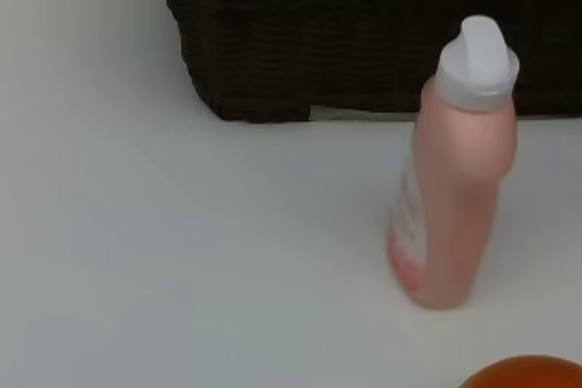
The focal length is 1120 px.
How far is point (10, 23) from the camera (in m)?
0.582
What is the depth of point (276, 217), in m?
0.510
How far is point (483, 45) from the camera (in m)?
0.400
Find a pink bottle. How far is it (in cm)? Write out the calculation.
Location: (464, 132)
Edge pixels: (413, 151), (505, 174)
Size in pixels = √((505 - 413)² + (174 - 151)²) = 95 px
Real size ≈ 3.6 cm
Depth = focal length × real size / size in pixels = 1120 × 3.6 / 95 = 42.4 cm
